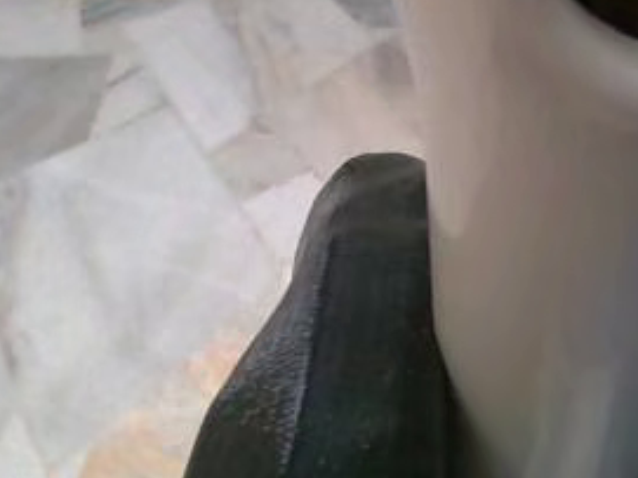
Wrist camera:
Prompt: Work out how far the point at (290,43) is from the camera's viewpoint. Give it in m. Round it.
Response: about 1.4 meters

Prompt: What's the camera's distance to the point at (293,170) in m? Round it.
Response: about 1.3 meters

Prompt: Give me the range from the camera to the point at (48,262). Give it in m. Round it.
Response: about 1.2 meters

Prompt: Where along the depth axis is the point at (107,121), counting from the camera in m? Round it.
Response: about 1.4 meters

